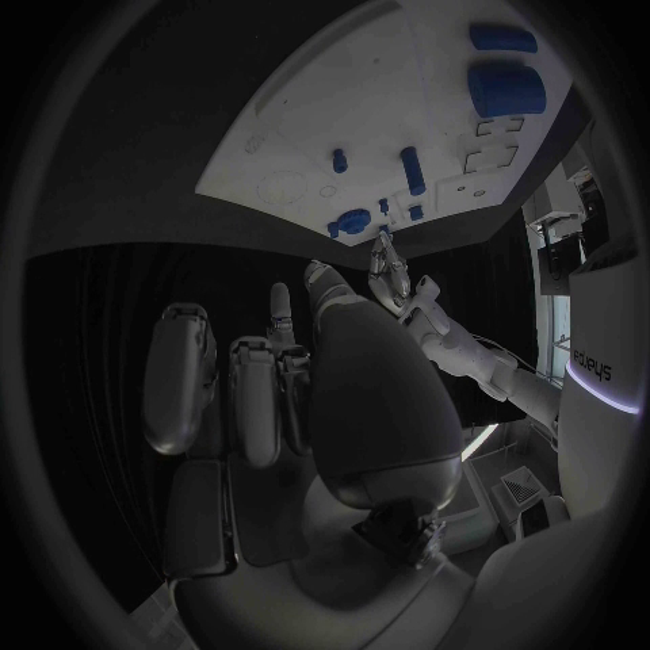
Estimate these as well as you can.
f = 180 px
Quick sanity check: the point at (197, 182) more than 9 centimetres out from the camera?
yes
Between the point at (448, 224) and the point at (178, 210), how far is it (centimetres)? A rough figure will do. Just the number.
56
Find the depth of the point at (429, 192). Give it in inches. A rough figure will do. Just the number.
9
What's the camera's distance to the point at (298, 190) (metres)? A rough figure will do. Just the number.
0.21
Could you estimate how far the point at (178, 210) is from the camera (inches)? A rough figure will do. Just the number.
7
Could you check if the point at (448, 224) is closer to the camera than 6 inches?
no
